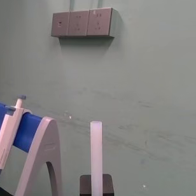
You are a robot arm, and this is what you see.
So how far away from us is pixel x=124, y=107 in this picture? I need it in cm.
Maybe 78.4 cm.
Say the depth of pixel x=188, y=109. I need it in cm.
Roughly 67.4 cm from the viewpoint.
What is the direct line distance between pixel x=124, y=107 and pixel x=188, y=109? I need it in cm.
About 19.1 cm.
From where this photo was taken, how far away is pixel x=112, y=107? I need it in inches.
Maybe 31.9 in.
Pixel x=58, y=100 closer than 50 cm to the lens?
no
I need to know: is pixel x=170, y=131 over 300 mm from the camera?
yes
